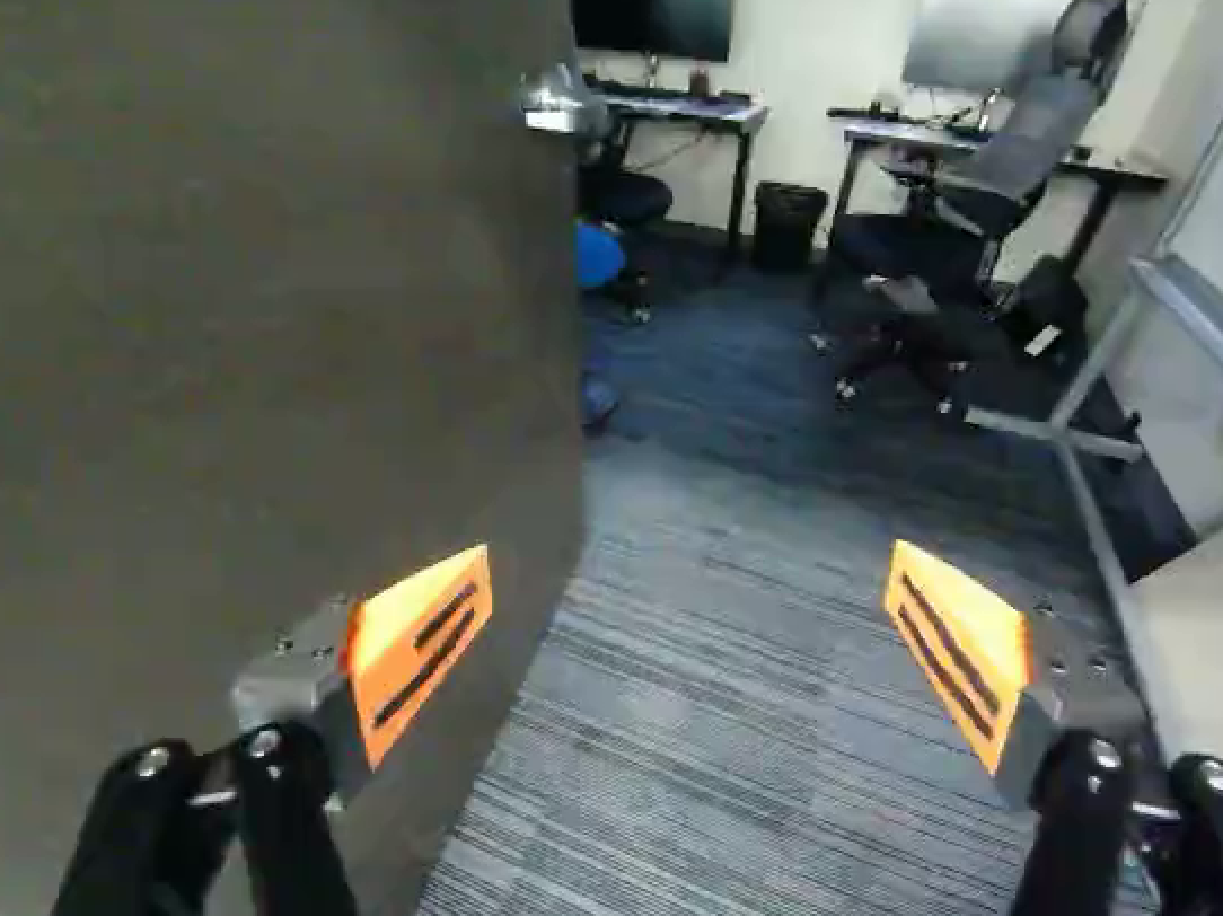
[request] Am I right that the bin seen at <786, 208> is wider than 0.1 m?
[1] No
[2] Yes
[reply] 2
